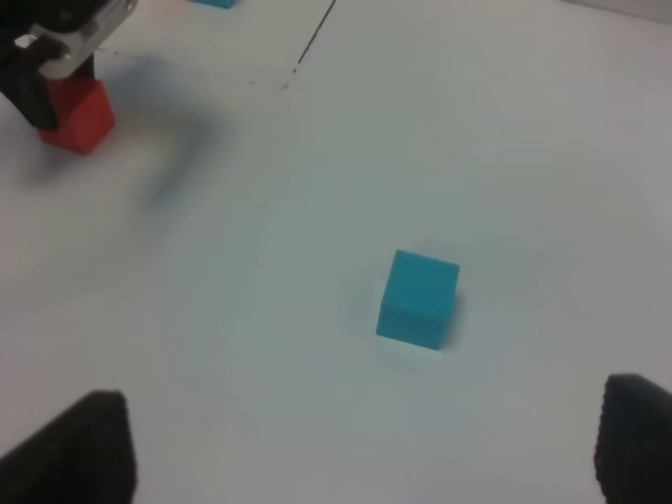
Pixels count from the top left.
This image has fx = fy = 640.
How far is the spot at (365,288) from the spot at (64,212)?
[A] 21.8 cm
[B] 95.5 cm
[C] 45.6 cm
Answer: A
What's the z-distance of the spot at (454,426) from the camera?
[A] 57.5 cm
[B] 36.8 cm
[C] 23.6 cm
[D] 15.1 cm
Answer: B
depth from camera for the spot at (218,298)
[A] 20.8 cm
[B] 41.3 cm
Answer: B
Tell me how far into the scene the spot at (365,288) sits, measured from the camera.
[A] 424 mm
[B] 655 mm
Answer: A
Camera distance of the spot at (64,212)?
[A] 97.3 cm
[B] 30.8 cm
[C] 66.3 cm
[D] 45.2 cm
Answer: D
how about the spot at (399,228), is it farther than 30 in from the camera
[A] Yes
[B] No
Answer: B
